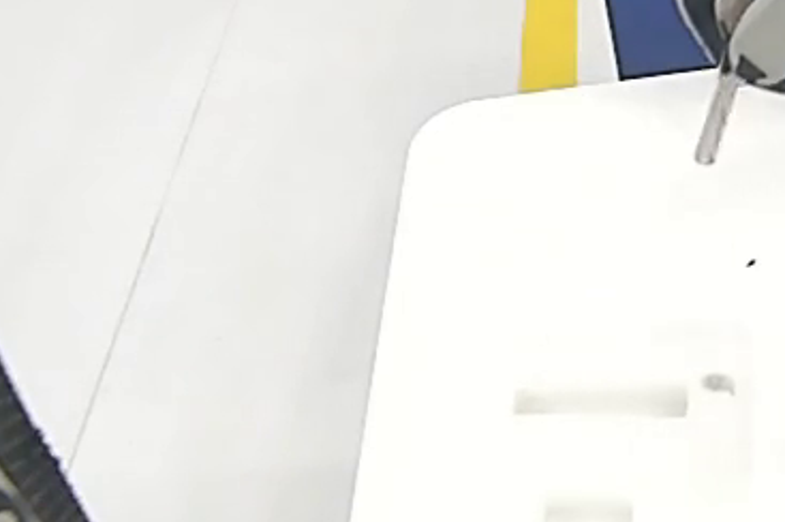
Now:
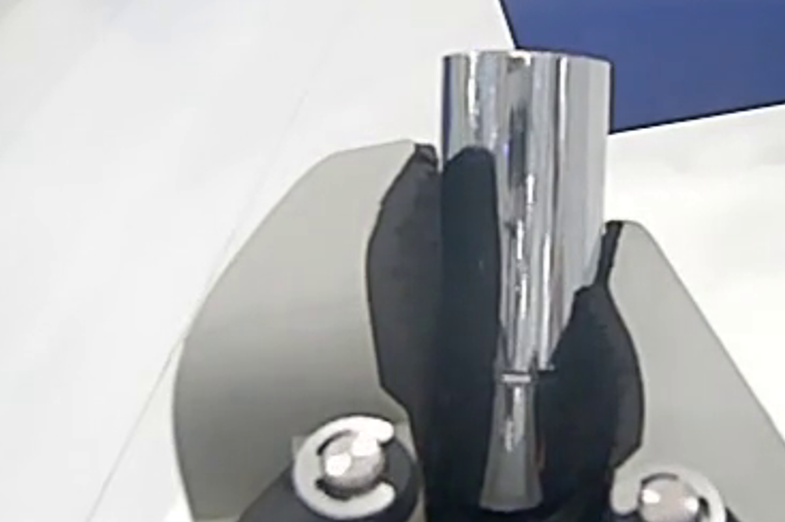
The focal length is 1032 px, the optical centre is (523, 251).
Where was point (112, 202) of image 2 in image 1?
[57, 67]
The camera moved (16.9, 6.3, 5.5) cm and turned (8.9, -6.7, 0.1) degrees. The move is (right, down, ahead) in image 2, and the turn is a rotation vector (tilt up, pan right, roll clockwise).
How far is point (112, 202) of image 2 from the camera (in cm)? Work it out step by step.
In image 1: (57, 67)
Lens distortion: small
Corrected for the turn = (57, 67) rotated by (-8.9, 6.7, -0.1) degrees = (201, 234)
Disparity in x = 201 - 112 = 89 px
Pixels from centre = 201 - 523 = -322 px
Depth = (focal length · move right - pixels from centre · move ahead) / disparity = (1032 · 16.9 - (-322) · 5.5) / 89 = (17440.8 - (-1771)) / 89 = 19211.8 / 89 = 215.9 cm
